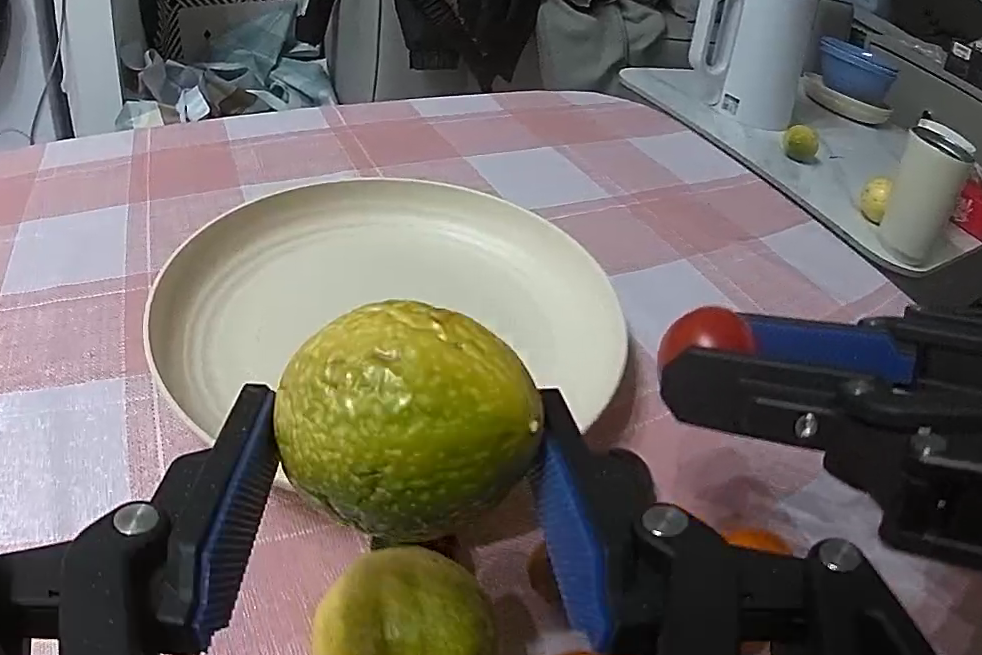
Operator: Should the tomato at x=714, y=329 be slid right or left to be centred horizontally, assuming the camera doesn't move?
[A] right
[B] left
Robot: B
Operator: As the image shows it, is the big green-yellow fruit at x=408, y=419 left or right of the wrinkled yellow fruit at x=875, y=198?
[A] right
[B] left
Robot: B
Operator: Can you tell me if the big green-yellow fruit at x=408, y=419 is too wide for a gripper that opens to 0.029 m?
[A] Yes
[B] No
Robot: A
